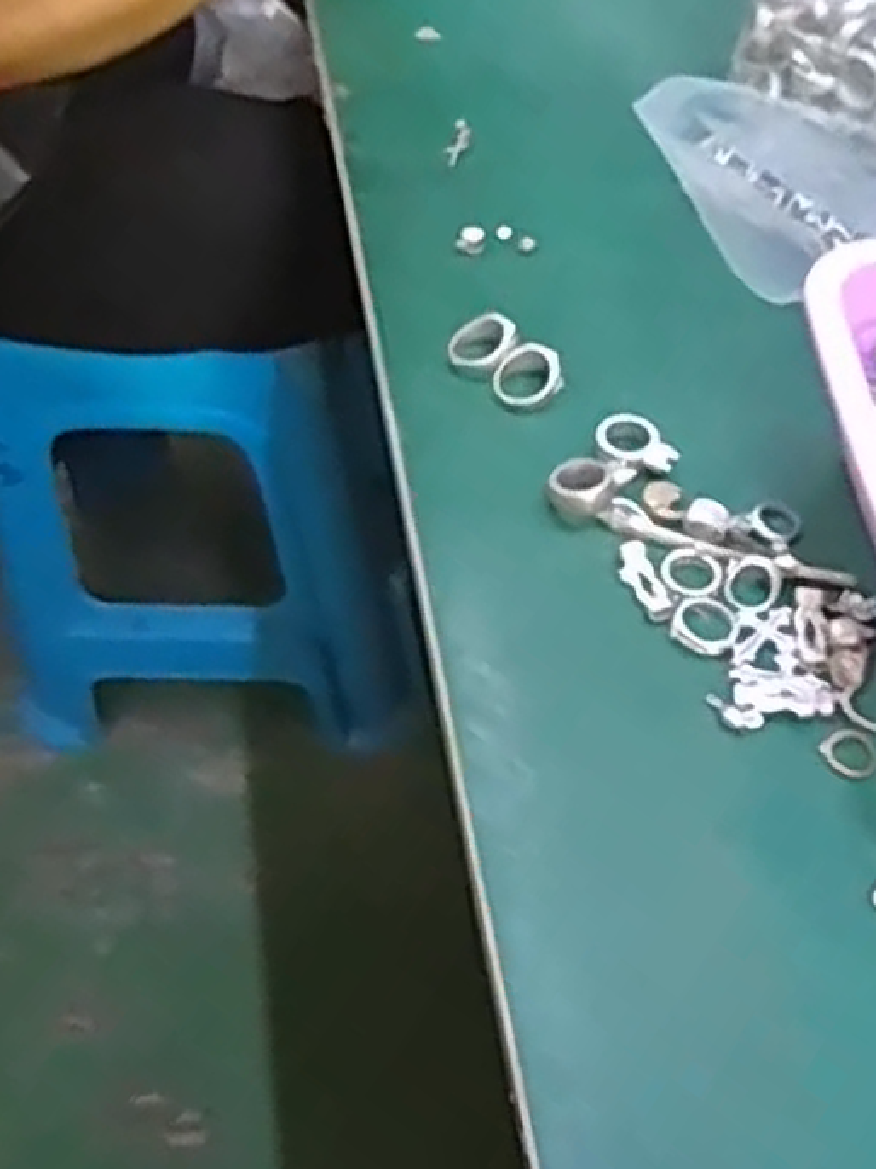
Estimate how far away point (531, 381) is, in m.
0.53
